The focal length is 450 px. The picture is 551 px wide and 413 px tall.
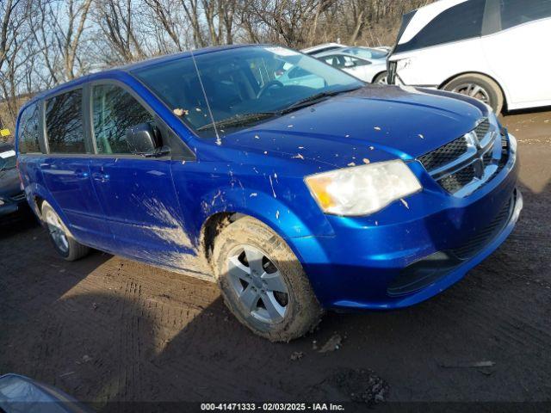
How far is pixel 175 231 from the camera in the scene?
3096 millimetres

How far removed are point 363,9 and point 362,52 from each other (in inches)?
627

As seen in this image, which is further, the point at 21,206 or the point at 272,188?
the point at 21,206

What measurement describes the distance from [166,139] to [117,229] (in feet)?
3.74

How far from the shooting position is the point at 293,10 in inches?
786

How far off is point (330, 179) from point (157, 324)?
1943 millimetres

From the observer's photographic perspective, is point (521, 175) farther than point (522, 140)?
No

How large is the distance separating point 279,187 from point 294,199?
106 mm

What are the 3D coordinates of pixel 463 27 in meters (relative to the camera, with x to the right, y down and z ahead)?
(2.64, -2.51, 6.30)

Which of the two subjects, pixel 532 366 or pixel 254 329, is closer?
pixel 532 366

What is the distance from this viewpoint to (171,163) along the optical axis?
2881 millimetres

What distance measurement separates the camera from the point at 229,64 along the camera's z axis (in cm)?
358

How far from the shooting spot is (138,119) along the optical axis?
125 inches

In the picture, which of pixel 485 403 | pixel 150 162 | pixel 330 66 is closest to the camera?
pixel 485 403

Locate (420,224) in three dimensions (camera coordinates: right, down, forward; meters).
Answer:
(0.71, 0.09, 2.20)

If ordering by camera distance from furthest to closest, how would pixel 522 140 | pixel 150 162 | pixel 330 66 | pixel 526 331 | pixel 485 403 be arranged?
pixel 522 140 → pixel 330 66 → pixel 150 162 → pixel 526 331 → pixel 485 403

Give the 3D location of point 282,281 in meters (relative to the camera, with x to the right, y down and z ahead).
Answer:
(0.04, 0.43, 2.54)

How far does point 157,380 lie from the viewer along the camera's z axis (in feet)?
9.07

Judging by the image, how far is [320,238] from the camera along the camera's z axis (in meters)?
2.23

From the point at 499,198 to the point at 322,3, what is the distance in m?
20.4

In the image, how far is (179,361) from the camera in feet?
9.47

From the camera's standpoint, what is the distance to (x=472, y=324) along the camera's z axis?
261 centimetres

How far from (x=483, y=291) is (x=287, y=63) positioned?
93.0 inches
